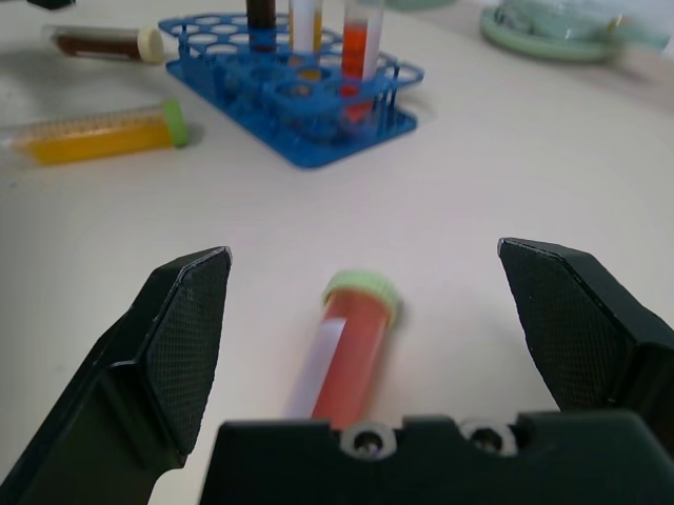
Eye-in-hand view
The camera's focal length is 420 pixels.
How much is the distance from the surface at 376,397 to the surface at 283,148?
~20.5cm
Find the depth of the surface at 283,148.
~31.9cm
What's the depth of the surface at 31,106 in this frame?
~36.0cm
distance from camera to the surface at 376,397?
~18.4cm
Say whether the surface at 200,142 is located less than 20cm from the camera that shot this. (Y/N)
N
